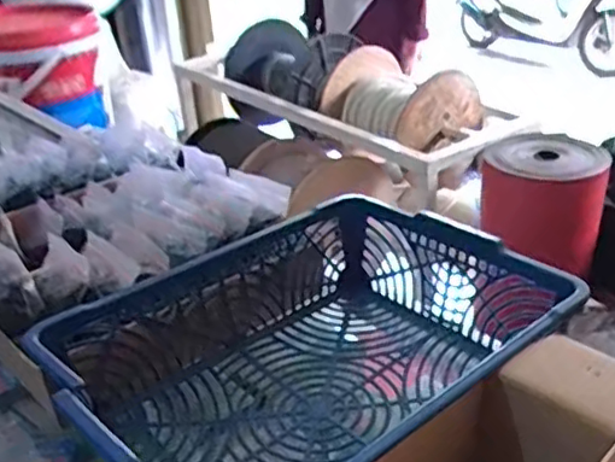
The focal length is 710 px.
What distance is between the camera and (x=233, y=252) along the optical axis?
1.751ft

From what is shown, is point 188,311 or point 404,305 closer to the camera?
point 188,311

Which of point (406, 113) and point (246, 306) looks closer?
point (246, 306)

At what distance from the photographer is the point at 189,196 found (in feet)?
2.09

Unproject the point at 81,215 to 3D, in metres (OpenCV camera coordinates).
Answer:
(-0.205, -0.013, 0.662)

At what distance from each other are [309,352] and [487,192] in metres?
1.02

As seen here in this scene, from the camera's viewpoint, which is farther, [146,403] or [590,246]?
[590,246]

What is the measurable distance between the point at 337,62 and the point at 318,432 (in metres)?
1.51

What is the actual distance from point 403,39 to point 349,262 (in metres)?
2.37

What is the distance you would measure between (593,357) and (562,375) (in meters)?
0.02

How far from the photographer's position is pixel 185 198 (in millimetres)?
627

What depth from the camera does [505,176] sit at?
1444mm

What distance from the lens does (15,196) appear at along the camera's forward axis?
0.72 m

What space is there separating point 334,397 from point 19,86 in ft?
4.65

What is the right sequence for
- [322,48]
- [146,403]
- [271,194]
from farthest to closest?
[322,48] → [271,194] → [146,403]

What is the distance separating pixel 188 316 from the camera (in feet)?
1.72

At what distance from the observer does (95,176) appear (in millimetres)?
759

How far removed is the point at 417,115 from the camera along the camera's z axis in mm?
1617

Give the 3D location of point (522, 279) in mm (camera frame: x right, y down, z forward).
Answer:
(150, 33, 486)

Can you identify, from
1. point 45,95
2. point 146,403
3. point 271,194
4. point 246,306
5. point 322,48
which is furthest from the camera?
point 322,48

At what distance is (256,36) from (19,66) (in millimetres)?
671

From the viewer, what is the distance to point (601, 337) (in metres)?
1.43

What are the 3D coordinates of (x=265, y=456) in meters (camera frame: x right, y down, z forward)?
(-0.027, 0.144, 0.448)
